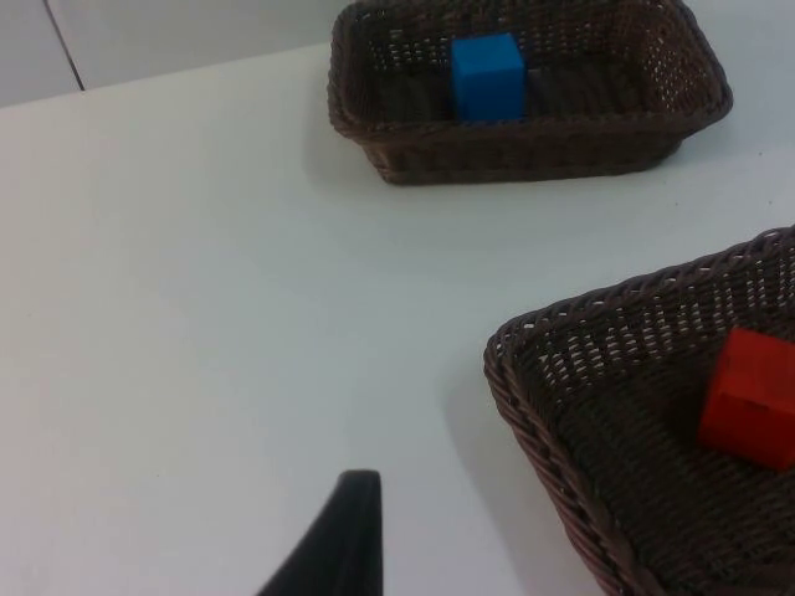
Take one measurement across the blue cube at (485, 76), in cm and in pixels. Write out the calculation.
True size ≈ 5.6 cm
Edge pixels: (452, 76), (524, 76)
Apparent size = 524 − 452 = 72 px
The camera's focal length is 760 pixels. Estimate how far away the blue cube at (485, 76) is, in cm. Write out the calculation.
Depth = focal length × true size / apparent size = 760 × 5.6 / 72 = 59.1 cm
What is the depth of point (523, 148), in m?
0.564
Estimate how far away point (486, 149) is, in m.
0.565
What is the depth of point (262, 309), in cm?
53.0
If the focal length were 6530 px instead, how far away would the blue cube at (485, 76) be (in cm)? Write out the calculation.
Depth = focal length × true size / apparent size = 6530 × 5.6 / 72 = 507.9 cm
